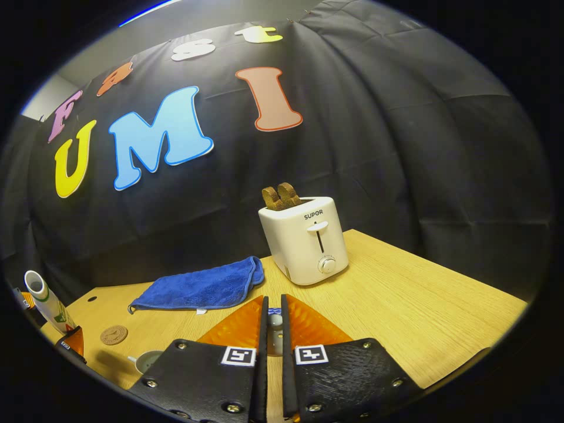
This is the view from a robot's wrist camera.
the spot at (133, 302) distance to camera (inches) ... 12.7
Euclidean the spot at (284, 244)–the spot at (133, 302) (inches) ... 17.6
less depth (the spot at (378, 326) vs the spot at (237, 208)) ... spot at (378, 326)
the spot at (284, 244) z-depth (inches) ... 12.6
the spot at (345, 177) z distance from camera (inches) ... 22.8
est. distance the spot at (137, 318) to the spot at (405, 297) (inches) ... 21.5
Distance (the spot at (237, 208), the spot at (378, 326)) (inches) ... 18.6
